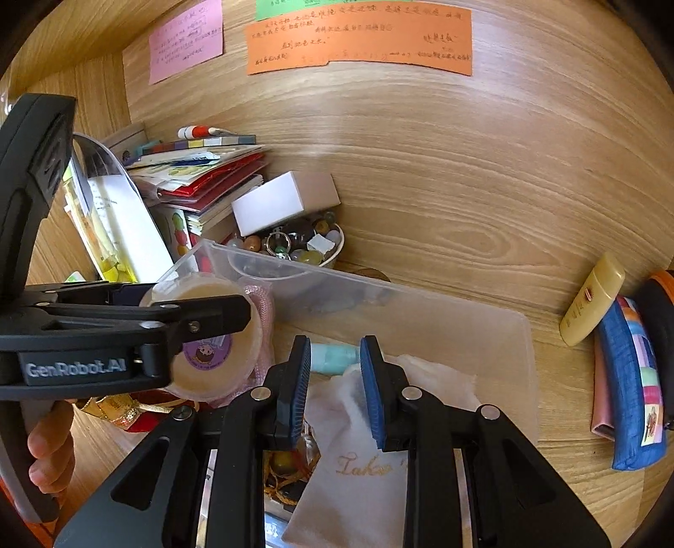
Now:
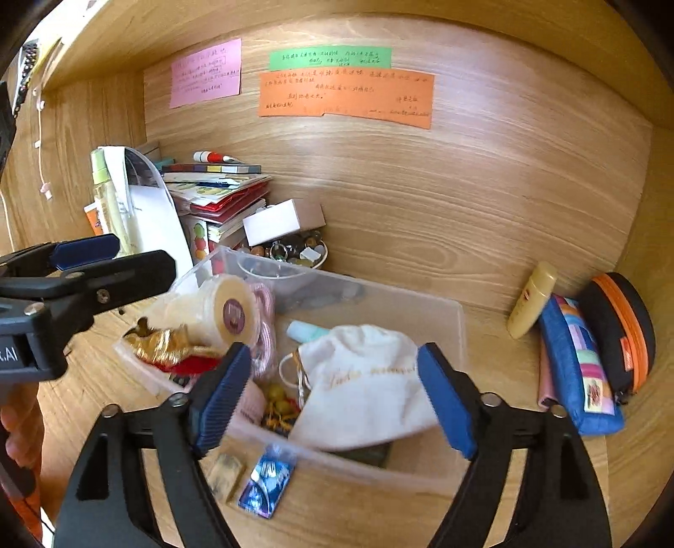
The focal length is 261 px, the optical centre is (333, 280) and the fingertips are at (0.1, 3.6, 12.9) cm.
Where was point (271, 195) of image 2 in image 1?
[270, 169]
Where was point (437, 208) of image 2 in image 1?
[483, 179]
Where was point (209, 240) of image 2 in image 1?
[191, 233]
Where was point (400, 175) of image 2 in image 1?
[433, 135]
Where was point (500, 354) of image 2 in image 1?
[553, 368]
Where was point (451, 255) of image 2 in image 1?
[500, 241]
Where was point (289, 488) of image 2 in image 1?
out of view
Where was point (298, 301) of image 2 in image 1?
[307, 306]
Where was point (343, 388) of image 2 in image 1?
[363, 481]
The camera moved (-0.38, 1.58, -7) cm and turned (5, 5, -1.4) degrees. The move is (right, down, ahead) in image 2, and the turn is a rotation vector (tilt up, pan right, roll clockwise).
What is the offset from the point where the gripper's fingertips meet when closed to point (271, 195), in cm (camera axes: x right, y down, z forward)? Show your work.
Match in image 1: (270, 169)
Lens distortion: small
With the camera's turn undone = (270, 169) rotated by (-5, -5, 1.4) degrees = (250, 191)
Parallax in x = 250 - 271 = -21 px
Pixels from centre = 250 - 333 = -83 px
Depth = (focal length * move right - pixels from centre * move ahead) / parallax = (261 * (-0.38) - (-83) * (-7)) / (-21) = (-99.18 - 581) / (-21) = -680.18 / (-21) = 32.4 cm
Right of the camera: about -8.1 cm
Down from the camera: about -11.2 cm
Offset = (right, down, depth) - fingertips = (-8.1, -11.2, 32.4) - (0.1, 3.6, 12.9) = (-8.2, -14.8, 19.5) cm
Between the fingers? no
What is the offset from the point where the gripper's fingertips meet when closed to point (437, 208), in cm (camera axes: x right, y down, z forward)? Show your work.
Match in image 1: (483, 179)
Lens distortion: too large to triangulate
Depth: about 26.5 cm
Right of the camera: about 11.6 cm
Down from the camera: about -8.0 cm
Offset = (right, down, depth) - fingertips = (11.6, -8.0, 26.5) - (0.1, 3.6, 12.9) = (11.5, -11.6, 13.6) cm
Between the fingers? no
